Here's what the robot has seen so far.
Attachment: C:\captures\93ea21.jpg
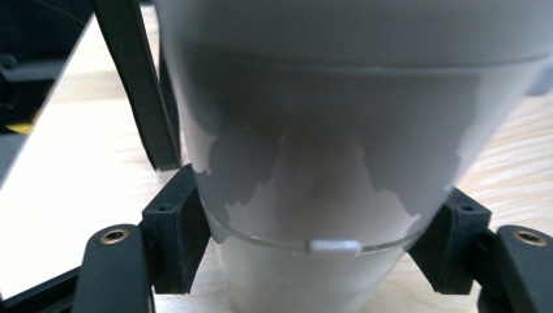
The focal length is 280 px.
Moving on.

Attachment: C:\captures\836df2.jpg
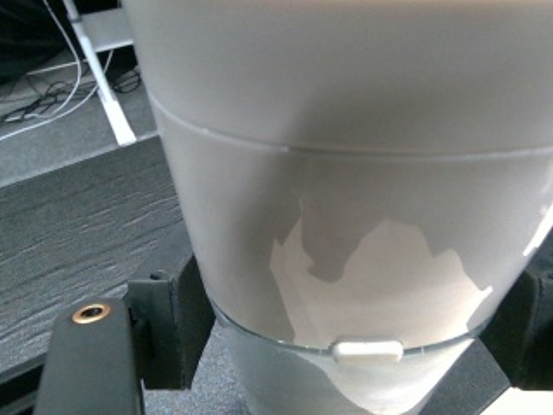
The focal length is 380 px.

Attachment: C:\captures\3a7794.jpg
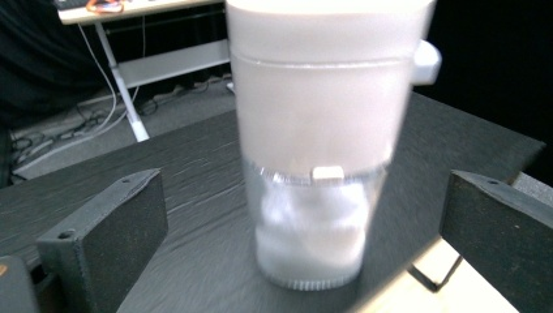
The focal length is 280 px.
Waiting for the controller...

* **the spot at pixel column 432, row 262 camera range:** 328 mm
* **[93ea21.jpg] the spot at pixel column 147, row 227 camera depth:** 70 mm
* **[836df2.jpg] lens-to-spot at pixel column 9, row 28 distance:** 1713 mm
